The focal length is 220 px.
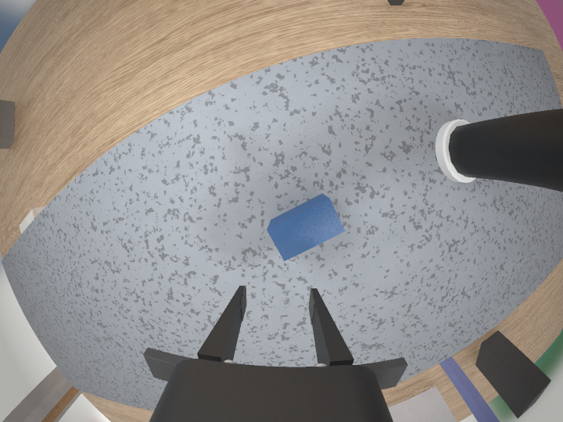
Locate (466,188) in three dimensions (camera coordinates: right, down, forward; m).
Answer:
(0.278, -0.033, 0.256)

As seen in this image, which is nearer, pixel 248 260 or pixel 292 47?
pixel 248 260

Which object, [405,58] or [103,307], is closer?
[405,58]

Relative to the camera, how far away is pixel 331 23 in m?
0.95

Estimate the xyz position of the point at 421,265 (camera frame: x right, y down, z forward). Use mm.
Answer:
(204, 79, 278)

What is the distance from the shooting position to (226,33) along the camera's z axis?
0.98 metres

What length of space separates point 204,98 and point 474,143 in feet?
1.08

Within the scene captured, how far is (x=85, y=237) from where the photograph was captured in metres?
0.29

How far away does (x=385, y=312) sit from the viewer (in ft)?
0.96

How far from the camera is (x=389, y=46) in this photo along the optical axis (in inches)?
8.94

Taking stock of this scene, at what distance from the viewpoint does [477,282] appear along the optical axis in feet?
0.92

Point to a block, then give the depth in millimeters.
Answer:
(305, 227), 222 millimeters

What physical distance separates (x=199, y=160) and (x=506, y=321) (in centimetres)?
287.3

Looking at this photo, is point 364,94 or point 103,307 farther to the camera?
point 103,307

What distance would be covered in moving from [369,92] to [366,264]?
22.5 cm

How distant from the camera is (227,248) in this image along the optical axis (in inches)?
11.10

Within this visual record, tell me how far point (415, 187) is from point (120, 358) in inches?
26.32

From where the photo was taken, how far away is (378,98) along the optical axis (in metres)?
0.24
